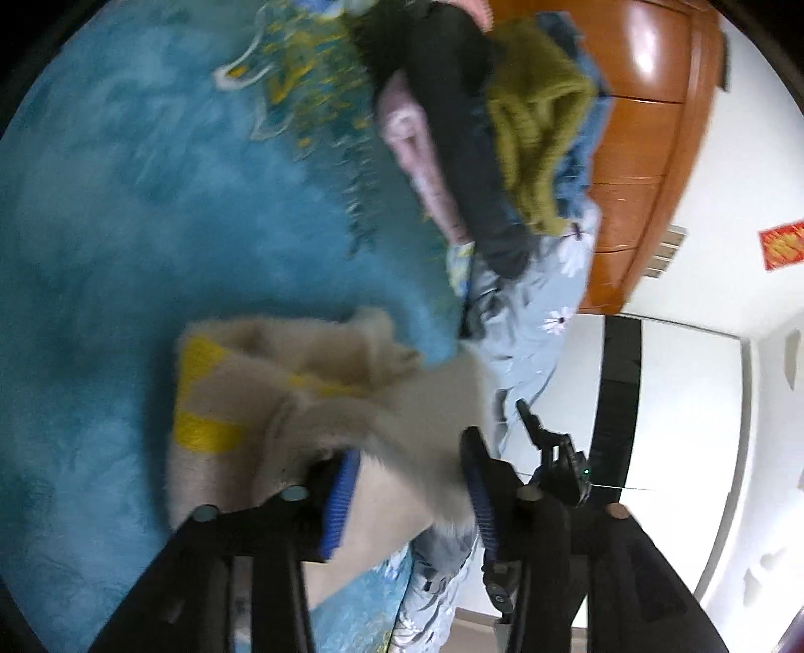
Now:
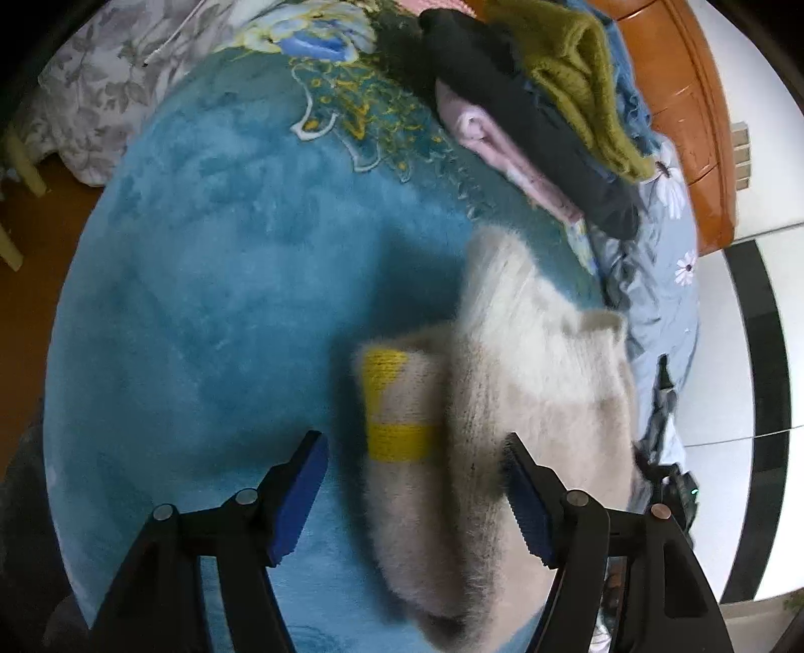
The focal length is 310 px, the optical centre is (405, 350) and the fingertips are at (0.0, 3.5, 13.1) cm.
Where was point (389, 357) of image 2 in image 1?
[209, 350]
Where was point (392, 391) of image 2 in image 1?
[203, 384]
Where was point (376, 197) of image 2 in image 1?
[259, 168]
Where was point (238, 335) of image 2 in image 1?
[79, 289]
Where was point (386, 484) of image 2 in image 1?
[184, 470]
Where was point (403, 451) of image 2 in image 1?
[204, 444]
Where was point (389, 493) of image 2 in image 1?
[186, 479]
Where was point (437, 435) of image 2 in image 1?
[244, 436]
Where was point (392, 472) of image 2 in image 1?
[190, 461]
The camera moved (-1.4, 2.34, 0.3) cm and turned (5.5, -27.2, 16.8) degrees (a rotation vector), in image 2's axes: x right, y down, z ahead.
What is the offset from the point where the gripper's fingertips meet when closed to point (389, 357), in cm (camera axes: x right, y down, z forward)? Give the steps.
Same point in image 1: (209, 350)
Lens distortion: too large to triangulate
Depth by eye ~ 12.4 cm
Right of the camera = (x - centre x) * depth / focal length = (389 - 405) * 12.4 / 310 = -0.6 cm
Down from the camera = (y - centre y) * depth / focal length = (357 - 350) * 12.4 / 310 = 0.3 cm
From the fingertips = (right, down, depth) - fingertips = (-0.6, 0.3, 12.4) - (0.0, 3.5, 13.1) = (-0.6, -3.2, -0.7) cm
Between the fingers? no
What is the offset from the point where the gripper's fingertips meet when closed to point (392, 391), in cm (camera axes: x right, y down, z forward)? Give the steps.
Same point in image 1: (203, 384)
Lens distortion: too large to triangulate
Depth by eye ~ 12.3 cm
Right of the camera = (x - centre x) * depth / focal length = (392 - 405) * 12.3 / 310 = -0.5 cm
Down from the camera = (y - centre y) * depth / focal length = (391 - 350) * 12.3 / 310 = 1.6 cm
From the fingertips = (right, down, depth) - fingertips = (-0.5, 1.6, 12.3) - (0.0, 3.5, 13.1) = (-0.5, -1.9, -0.8) cm
Between the fingers? no
